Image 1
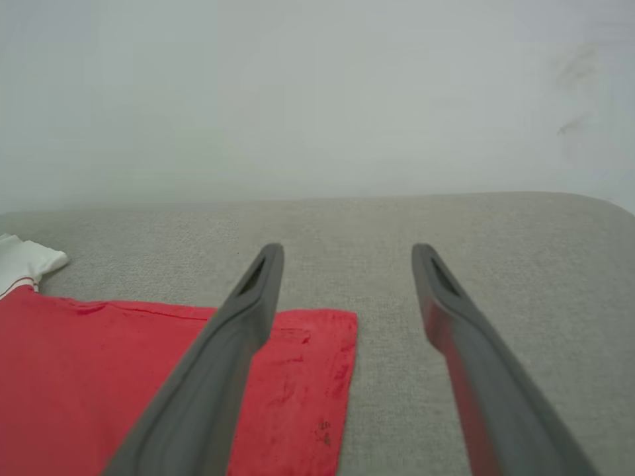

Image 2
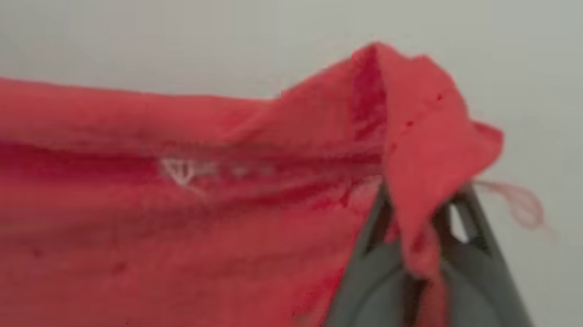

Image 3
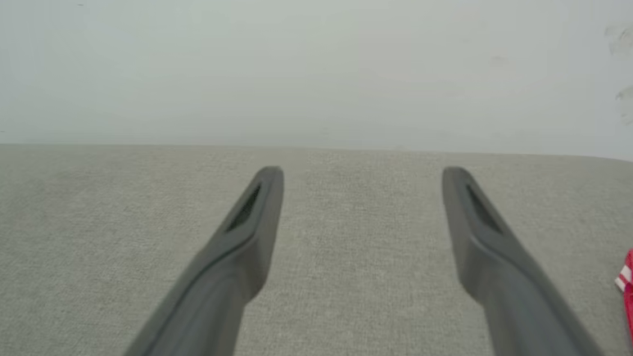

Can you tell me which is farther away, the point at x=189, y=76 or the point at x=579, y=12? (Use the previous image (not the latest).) The point at x=189, y=76
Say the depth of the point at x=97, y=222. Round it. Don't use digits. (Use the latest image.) Sixteen inches
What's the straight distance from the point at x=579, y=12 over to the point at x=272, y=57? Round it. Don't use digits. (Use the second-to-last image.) Six inches
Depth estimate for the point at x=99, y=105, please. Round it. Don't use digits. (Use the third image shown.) Twenty-nine inches
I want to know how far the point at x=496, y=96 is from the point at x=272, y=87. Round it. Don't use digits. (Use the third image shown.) Fourteen inches
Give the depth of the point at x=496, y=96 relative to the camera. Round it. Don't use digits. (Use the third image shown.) Twenty-three inches
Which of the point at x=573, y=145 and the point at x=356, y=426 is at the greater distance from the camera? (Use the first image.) The point at x=573, y=145
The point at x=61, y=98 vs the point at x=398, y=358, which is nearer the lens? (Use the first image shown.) The point at x=398, y=358
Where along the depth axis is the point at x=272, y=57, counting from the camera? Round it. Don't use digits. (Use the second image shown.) Eleven inches
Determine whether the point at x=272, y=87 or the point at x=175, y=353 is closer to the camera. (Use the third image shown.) The point at x=175, y=353
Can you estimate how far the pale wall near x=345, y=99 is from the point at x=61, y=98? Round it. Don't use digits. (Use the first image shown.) Eighteen inches
